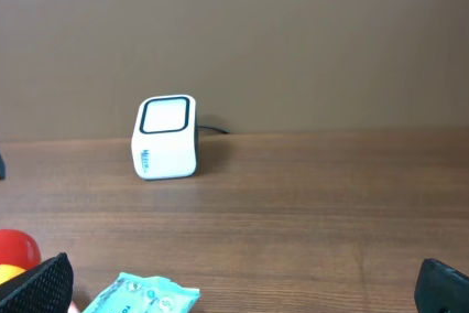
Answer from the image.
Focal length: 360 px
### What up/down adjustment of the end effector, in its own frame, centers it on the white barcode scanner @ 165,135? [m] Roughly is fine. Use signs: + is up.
-0.13

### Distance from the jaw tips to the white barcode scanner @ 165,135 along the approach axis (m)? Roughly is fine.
0.40

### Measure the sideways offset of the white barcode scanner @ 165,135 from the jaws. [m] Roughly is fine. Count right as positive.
-0.11

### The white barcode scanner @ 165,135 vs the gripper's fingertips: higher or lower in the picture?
higher

